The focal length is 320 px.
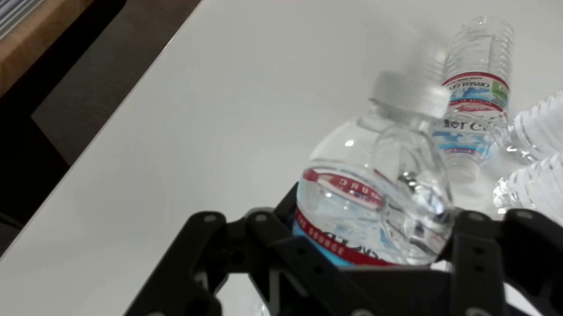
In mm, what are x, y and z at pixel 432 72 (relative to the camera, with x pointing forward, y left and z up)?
(377, -175, 102)

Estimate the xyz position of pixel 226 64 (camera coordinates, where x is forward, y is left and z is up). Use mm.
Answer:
(302, 52, 89)

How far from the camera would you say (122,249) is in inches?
8.62

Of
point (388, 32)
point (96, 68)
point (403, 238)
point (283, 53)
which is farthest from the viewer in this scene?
point (96, 68)

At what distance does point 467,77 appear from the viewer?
0.988ft

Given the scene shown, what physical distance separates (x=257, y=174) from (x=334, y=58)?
16.1 centimetres

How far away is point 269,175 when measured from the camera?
26.9cm

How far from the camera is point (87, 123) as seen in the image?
1009 mm

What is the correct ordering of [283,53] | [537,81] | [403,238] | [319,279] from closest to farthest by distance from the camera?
[319,279] → [403,238] → [283,53] → [537,81]

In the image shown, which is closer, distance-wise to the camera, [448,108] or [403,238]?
[403,238]

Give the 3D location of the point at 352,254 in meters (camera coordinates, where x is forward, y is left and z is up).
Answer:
(0.145, -0.032, -0.043)

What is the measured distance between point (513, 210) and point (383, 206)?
49 millimetres

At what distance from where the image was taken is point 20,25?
0.29m

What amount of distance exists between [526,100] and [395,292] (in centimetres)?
43.4

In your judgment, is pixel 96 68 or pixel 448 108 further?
pixel 96 68

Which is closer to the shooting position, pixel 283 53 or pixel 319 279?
pixel 319 279

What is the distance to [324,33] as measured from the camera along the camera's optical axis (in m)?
0.35

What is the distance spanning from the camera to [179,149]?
257 mm

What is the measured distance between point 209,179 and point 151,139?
0.181 ft

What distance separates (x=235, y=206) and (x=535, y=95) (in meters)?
0.41

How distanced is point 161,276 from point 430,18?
0.45 meters

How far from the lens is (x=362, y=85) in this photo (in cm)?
33.9

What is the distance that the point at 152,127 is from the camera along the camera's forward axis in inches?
10.16
